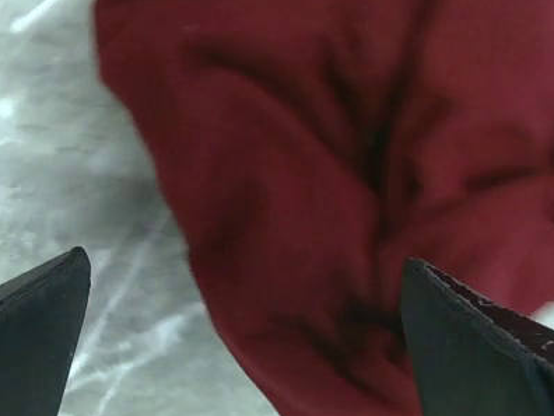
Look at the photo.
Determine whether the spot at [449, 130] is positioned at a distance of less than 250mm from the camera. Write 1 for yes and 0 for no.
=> 1
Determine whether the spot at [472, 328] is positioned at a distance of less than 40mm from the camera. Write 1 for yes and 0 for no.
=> 0
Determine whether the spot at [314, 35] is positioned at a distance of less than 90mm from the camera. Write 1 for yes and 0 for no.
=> 0
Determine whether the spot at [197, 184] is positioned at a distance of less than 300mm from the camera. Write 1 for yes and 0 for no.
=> 1
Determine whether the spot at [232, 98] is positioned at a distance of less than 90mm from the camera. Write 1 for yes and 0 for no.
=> 0
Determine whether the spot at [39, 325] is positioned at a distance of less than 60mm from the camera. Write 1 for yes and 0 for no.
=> 0
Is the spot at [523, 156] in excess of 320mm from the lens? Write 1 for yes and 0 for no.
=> 0
